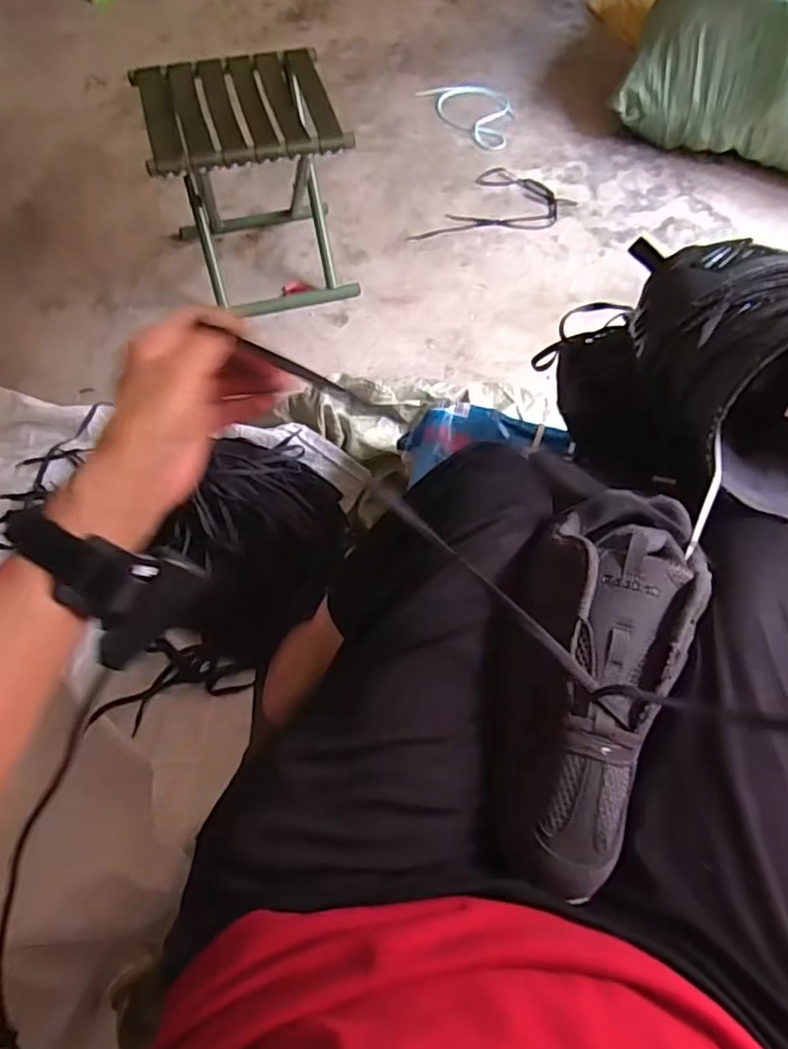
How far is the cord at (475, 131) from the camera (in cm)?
143.1
